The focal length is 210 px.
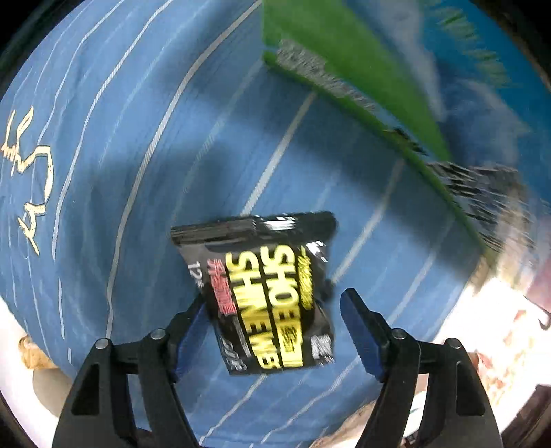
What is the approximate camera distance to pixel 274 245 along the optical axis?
98mm

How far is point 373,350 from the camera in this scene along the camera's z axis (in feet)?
0.222

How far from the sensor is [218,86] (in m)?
0.087

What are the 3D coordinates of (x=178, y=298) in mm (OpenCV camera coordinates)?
(-59, 38, 113)

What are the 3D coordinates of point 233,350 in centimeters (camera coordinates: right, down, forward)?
(-2.7, 6.9, 11.2)

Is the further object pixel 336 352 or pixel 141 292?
pixel 336 352

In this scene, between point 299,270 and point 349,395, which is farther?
point 349,395

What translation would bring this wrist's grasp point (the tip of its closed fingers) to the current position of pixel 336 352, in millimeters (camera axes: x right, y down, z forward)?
(43, 50, 3)

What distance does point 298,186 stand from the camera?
104 millimetres

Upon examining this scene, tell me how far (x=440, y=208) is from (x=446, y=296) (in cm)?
8.2

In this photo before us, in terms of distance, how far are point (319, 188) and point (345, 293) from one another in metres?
0.056

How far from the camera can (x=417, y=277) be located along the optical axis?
12.5 cm

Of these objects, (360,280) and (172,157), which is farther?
(360,280)

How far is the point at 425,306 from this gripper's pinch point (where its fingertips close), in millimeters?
122

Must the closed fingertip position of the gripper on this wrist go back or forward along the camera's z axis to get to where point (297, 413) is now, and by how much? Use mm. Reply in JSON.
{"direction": "forward", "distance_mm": 24}

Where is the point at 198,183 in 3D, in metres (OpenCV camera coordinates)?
(-0.040, -0.026, 0.099)

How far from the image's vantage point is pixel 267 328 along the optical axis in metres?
0.109

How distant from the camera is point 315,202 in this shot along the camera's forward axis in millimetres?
106

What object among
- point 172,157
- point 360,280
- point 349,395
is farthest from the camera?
point 349,395

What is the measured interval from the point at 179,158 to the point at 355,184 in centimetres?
9.3

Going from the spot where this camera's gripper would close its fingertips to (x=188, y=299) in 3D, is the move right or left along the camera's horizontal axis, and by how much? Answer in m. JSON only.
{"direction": "left", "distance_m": 0.052}

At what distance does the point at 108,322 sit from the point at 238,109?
17.0 centimetres

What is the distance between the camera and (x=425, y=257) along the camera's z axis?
12.2 cm

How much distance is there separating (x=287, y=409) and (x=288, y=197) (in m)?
0.191

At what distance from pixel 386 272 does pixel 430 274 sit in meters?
0.046

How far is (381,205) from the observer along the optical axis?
110mm

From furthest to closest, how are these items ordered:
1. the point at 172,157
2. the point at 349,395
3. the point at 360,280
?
the point at 349,395 → the point at 360,280 → the point at 172,157
